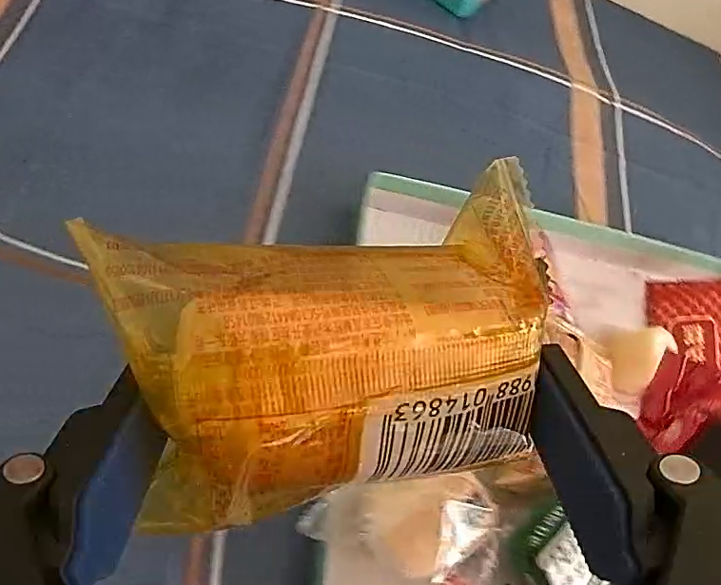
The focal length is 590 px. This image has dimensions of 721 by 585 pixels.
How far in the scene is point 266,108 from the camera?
1.083 feet

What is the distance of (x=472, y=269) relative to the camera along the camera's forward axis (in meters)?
0.117

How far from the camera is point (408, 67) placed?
37.5cm

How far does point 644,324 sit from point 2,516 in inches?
14.43

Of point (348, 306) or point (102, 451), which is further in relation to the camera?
point (348, 306)

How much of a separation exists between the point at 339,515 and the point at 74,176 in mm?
215

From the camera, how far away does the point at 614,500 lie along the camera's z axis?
7.6cm

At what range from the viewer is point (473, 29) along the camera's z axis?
1.360 feet

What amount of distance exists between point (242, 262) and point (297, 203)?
0.690 feet

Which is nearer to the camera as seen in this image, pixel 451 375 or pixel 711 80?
pixel 451 375

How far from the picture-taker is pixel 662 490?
0.075m

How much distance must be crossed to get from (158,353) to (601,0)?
1.881 ft

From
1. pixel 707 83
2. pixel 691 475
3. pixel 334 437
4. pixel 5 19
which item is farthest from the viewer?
pixel 707 83

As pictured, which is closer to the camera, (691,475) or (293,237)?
(691,475)

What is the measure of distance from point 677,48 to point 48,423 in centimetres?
62.9

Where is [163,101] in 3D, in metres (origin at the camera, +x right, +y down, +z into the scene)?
(-0.116, -0.109, 0.313)

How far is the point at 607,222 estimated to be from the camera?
1.230ft

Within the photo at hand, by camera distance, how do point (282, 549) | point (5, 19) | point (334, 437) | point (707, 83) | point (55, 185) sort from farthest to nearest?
point (707, 83) > point (5, 19) > point (55, 185) > point (282, 549) > point (334, 437)

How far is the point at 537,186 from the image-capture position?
36.7 cm

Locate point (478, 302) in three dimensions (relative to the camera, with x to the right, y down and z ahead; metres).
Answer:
(0.022, 0.002, 0.108)

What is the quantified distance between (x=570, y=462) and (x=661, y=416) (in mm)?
116

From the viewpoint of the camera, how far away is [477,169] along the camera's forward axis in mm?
356

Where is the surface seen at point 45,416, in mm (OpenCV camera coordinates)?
(-142, 61, 236)
